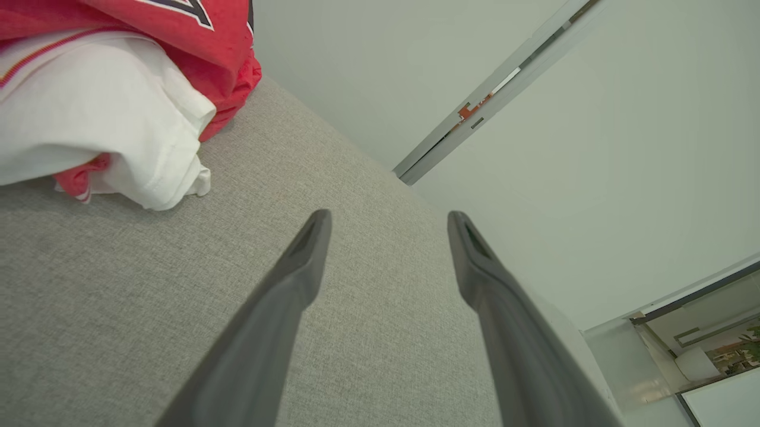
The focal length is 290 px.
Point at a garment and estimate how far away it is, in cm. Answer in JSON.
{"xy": [98, 96], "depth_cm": 14.1}
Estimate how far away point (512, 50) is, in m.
0.603
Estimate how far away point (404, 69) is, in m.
0.643
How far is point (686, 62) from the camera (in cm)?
58.2
